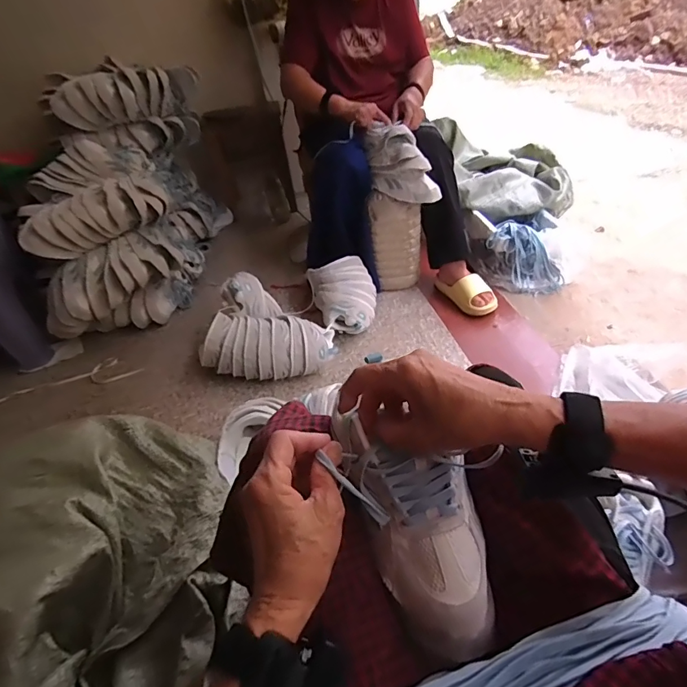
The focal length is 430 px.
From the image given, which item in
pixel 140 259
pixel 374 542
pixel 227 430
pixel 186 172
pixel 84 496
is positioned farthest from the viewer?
pixel 186 172

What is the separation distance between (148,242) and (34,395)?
548mm

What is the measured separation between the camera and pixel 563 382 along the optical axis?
1.007 metres

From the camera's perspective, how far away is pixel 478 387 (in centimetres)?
32.6

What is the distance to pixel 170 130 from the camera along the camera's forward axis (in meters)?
1.566

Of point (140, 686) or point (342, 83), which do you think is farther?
point (342, 83)

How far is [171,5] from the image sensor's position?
1.525 meters

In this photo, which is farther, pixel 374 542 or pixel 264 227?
pixel 264 227

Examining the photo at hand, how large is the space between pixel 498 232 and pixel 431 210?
0.698ft

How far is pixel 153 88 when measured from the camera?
1.434m

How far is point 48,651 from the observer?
556 mm

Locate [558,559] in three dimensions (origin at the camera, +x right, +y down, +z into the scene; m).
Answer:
(0.174, 0.175, 0.348)

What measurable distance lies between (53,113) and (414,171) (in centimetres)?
117.7

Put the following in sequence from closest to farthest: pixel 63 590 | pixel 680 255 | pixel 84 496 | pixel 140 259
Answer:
pixel 63 590, pixel 84 496, pixel 140 259, pixel 680 255

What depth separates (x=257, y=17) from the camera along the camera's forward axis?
1.513 metres

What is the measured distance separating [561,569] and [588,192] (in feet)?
6.919

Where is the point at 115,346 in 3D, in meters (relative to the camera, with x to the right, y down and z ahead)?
(-0.716, 0.010, 1.349)

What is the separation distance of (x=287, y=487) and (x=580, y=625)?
249 mm

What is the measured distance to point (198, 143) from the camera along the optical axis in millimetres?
1723

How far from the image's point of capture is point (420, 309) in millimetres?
1299

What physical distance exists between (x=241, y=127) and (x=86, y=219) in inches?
30.32

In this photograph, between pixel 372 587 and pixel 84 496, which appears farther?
pixel 84 496

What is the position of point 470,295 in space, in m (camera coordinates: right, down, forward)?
(0.366, -0.139, 1.236)
